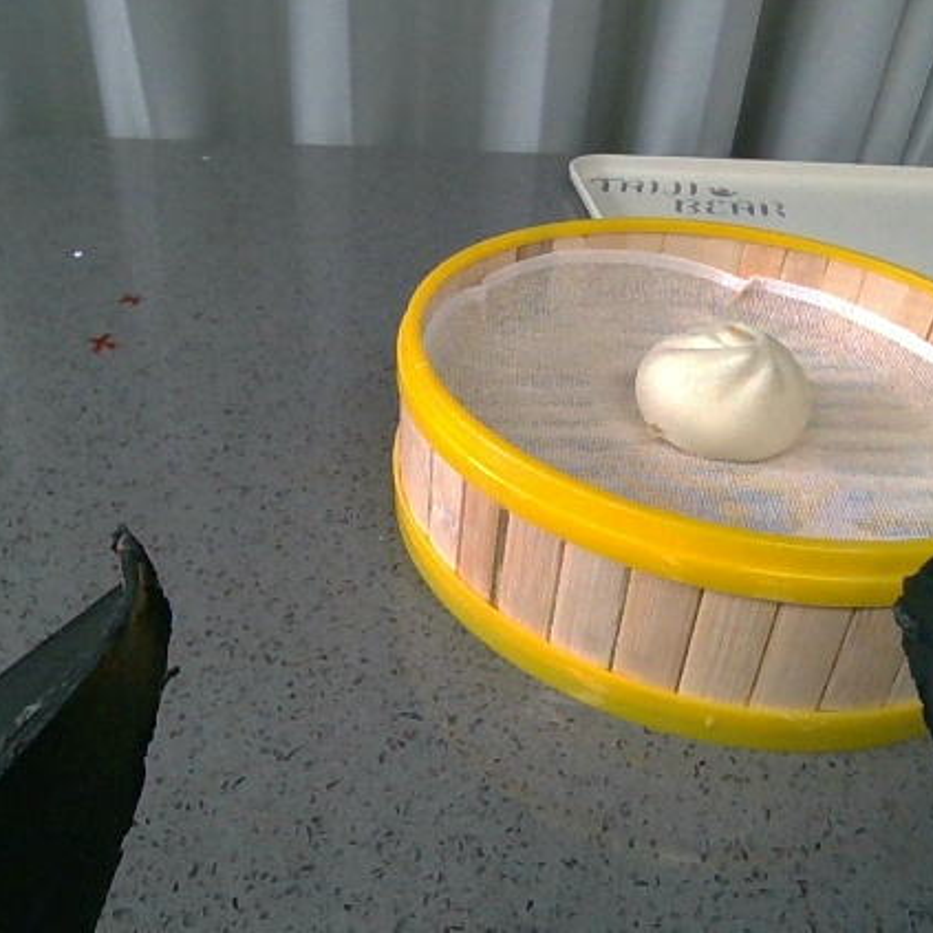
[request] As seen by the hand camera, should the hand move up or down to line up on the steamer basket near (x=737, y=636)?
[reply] down
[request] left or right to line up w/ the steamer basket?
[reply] right
